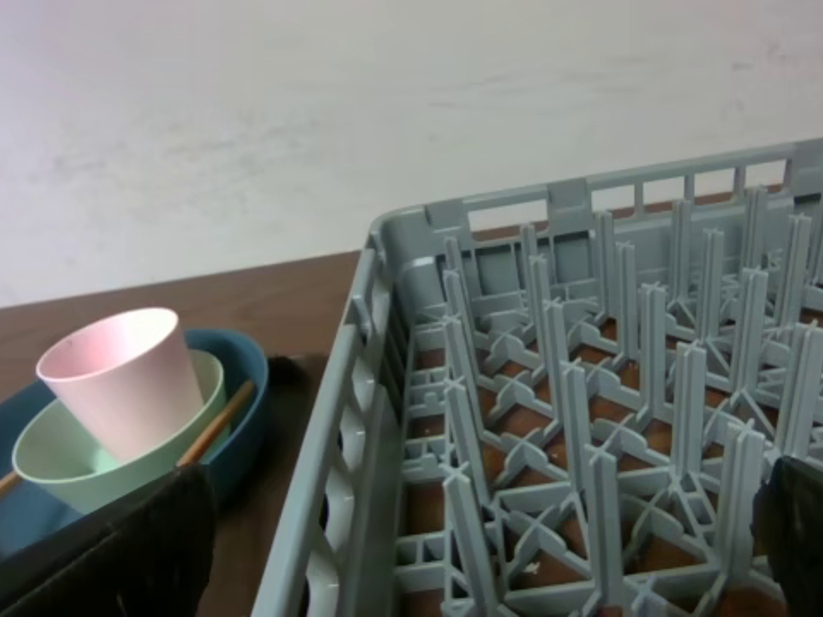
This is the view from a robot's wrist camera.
the pink cup horizontal offset from tool tip:
20.0 cm left.
gripper tip distance to the grey rack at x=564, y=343:
20.9 cm.
